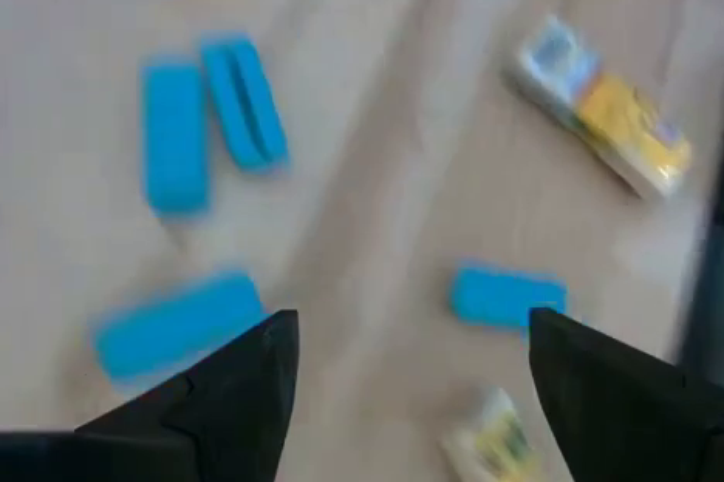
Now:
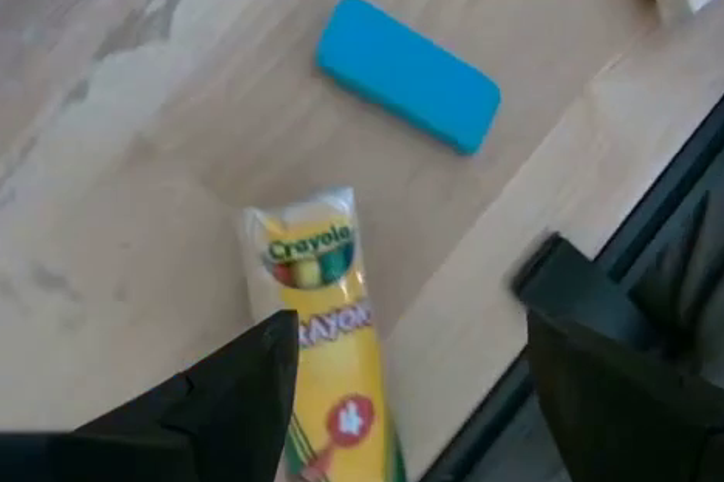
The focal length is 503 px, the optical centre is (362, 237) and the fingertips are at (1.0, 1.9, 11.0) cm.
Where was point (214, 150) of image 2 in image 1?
[406, 391]
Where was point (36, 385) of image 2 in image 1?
out of view
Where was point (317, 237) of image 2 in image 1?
[504, 433]
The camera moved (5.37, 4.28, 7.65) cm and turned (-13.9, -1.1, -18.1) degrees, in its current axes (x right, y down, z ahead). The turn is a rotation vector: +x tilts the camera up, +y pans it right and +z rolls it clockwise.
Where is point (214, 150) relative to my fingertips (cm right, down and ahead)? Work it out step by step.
In image 1: (406, 391)
Lens distortion: small
Corrected for the turn = (406, 391) rotated by (13.9, 1.1, 18.1) degrees = (384, 274)
Parallax in x = 384 - 214 = 170 px
Pixels from centre = 384 - 362 = 22 px
Depth = (focal length * move right - pixels from centre * move ahead) / parallax = (503 * 5.37 - 22 * 7.65) / 170 = (2701.11 - 168.3) / 170 = 2532.81 / 170 = 14.9 cm
Right of the camera = (x - centre x) * depth / focal length = (214 - 362) * 14.9 / 503 = -4.4 cm
Down from the camera = (y - centre y) * depth / focal length = (150 - 237) * 14.9 / 503 = -2.6 cm
From the fingertips = (right, down, depth) - fingertips = (-4.4, -2.6, 14.9) - (1.0, 1.9, 11.0) = (-5.4, -4.5, 3.9) cm
If I closed now, would that point be between the fingertips? no
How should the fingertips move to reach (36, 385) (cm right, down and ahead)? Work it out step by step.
In image 1: out of view, so can't triangulate
Estimated depth: about 14.7 cm
Right of the camera: about -9.7 cm
Down from the camera: about 4.4 cm
From the fingertips = (right, down, depth) - fingertips = (-9.7, 4.4, 14.7) - (1.0, 1.9, 11.0) = (-10.7, 2.5, 3.7) cm
If I closed now, would that point be between the fingertips? no
